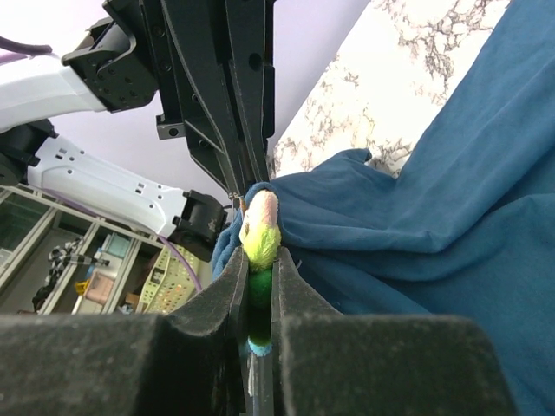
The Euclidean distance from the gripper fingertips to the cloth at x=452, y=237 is 12 cm.
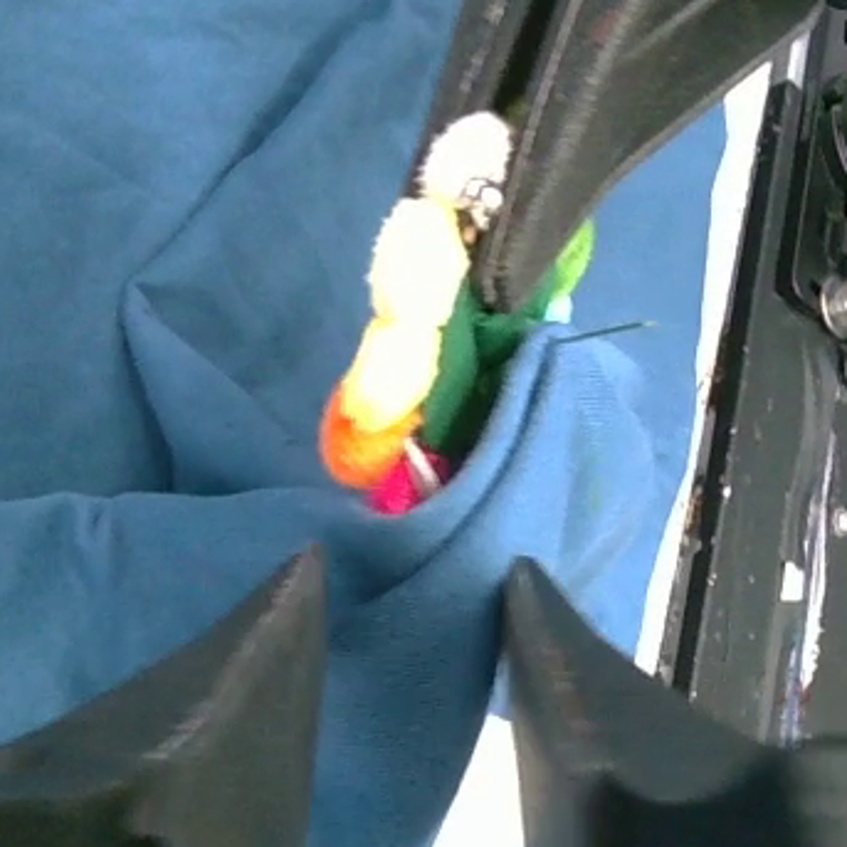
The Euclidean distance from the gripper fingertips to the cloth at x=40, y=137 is 15 cm.
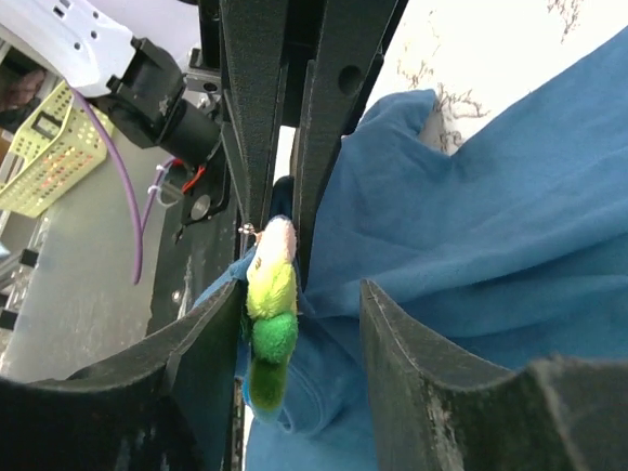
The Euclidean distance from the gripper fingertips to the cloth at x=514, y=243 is 13 cm.
